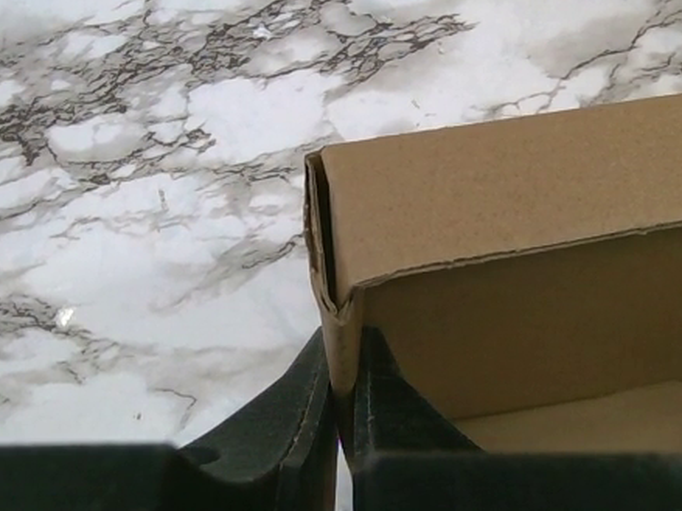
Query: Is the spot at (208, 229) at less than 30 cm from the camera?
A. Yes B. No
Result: A.
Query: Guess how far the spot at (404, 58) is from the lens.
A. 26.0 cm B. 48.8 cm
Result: A.
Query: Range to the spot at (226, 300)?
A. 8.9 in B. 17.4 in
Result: A.
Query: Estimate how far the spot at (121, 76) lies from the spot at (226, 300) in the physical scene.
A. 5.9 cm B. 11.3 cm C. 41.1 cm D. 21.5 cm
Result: B.
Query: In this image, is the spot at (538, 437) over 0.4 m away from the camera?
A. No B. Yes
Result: A.
